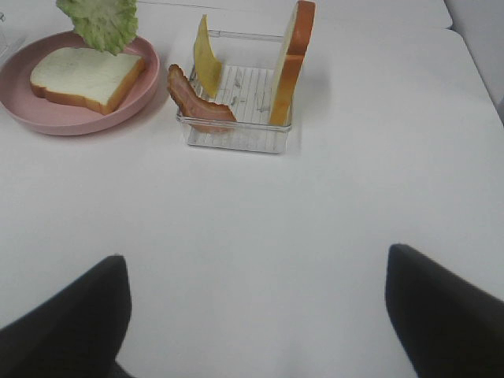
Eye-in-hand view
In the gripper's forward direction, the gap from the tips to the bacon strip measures 36.6 centimetres.
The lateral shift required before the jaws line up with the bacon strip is 6.2 centimetres to the left.
